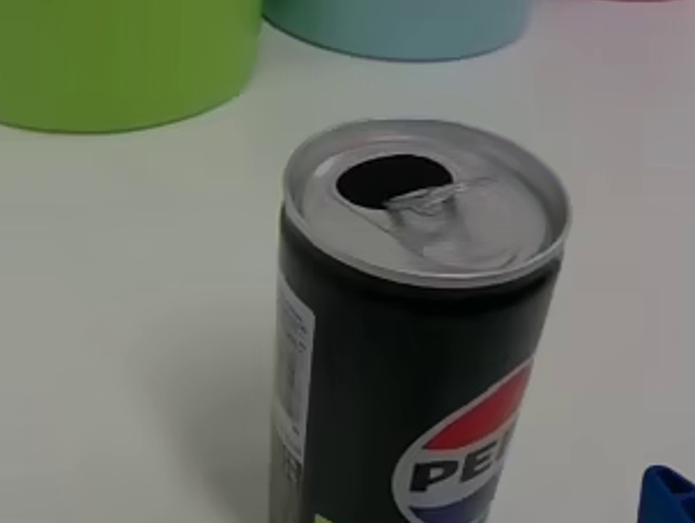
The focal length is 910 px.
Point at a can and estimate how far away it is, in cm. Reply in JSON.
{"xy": [415, 300], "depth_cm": 14.7}
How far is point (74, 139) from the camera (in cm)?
37.2
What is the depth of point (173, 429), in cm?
24.8
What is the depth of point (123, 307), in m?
0.290
